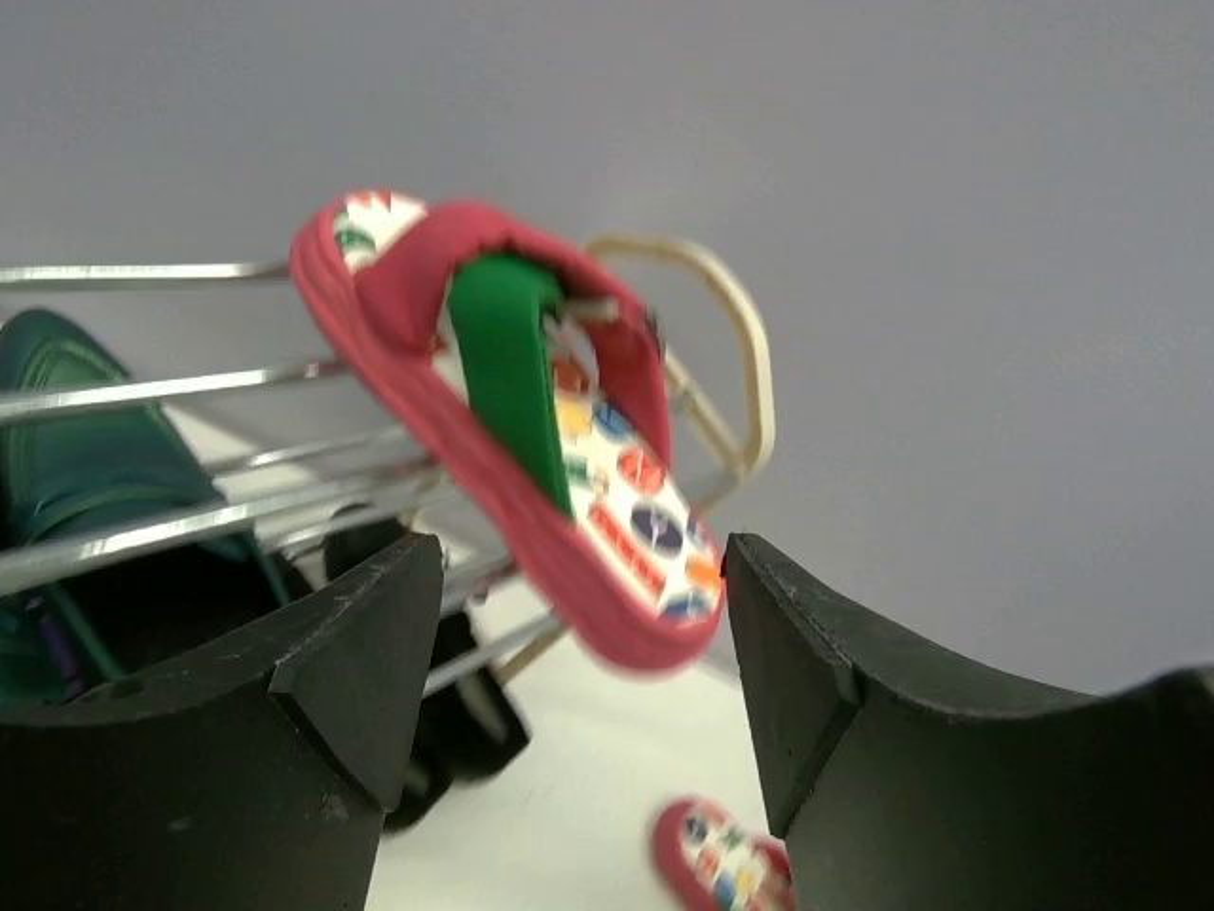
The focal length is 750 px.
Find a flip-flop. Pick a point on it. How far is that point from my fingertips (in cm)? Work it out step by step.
Where the fingertips would meet: at (583, 546), depth ≈ 14.9 cm
Flip-flop: at (431, 298), depth ≈ 28.2 cm
Ahead = object depth - fingertip depth = 28.2 - 14.9 = 13.3 cm
Right of the fingertips ≈ -6.3 cm
Down from the fingertips ≈ -8.0 cm
Straight-line distance = √(ahead² + right² + down²) = √(13.3² + (-6.3)² + (-8.0)²) = 16.8 cm
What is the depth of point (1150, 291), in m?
0.468
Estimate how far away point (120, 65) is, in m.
0.462
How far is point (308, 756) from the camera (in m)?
0.086
